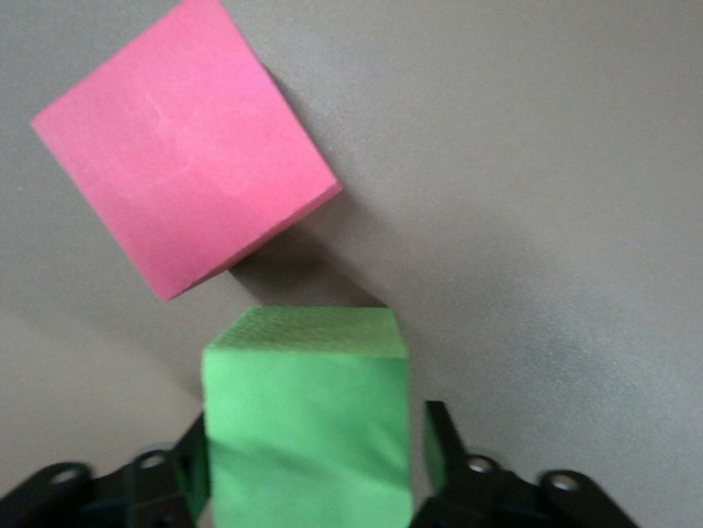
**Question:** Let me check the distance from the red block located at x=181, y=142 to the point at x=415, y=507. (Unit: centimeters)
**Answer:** Estimated: 17.9 centimeters.

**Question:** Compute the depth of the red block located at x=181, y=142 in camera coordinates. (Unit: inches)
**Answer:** Estimated at 4.3 inches.

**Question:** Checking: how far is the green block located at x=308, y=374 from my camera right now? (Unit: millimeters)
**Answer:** Maybe 120 millimeters.

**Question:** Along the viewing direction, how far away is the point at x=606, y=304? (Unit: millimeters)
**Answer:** The depth is 178 millimeters.

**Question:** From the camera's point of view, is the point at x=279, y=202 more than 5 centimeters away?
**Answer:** yes

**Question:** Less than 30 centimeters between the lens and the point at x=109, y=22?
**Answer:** yes

